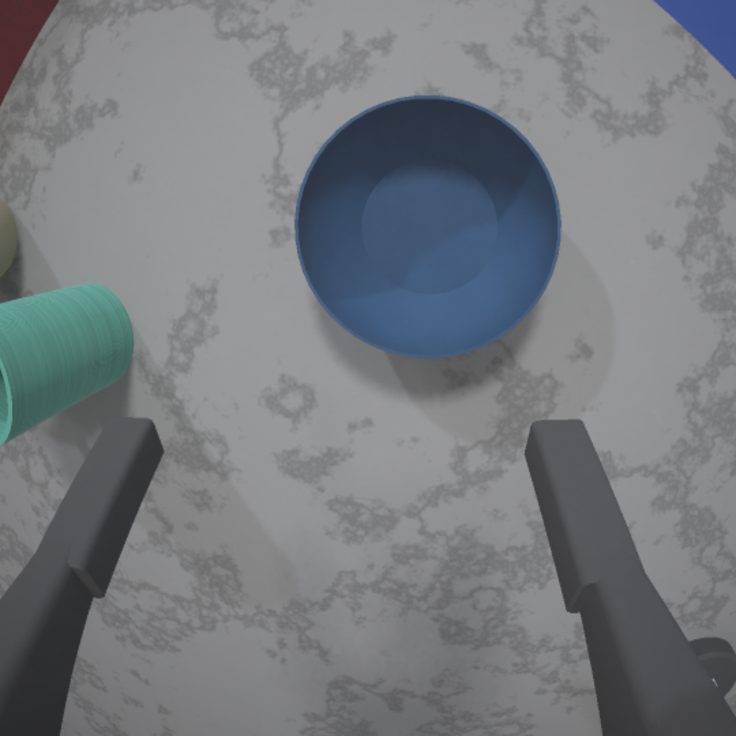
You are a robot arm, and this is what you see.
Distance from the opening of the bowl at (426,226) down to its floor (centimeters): 4
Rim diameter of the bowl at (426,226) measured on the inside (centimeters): 11
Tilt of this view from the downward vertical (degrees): 18
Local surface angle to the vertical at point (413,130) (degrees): 35
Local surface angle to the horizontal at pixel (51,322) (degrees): 90
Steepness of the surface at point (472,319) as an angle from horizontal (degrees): 58
